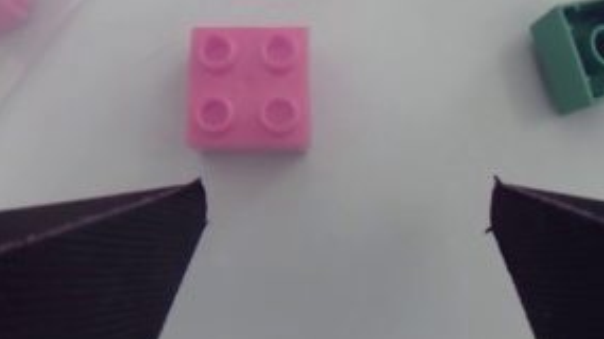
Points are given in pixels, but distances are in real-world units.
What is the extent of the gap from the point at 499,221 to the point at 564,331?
0.033 m

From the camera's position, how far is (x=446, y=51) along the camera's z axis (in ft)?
0.458

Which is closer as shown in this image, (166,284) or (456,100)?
(166,284)

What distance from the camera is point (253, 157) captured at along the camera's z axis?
136 mm

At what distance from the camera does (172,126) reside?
13.6 centimetres

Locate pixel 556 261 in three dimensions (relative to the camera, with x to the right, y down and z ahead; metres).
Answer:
(0.044, 0.018, 0.075)

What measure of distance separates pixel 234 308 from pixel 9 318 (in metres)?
0.087

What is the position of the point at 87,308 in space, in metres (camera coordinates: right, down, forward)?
(-0.033, 0.023, 0.068)

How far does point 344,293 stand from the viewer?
13.4 cm

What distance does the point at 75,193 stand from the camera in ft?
0.439

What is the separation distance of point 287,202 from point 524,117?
7.8 cm

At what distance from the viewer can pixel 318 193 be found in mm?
136

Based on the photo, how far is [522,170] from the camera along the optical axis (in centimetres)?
13.8

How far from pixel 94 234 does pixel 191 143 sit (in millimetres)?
52

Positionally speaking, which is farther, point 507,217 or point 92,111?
point 92,111

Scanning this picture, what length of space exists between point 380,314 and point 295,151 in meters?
0.053

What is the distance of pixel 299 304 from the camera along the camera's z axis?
0.134m

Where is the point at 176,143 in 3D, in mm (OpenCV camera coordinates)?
(-36, -7, 136)

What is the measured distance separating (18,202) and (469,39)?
0.498 feet

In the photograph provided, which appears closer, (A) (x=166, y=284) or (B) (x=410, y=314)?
(A) (x=166, y=284)

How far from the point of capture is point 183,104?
136mm
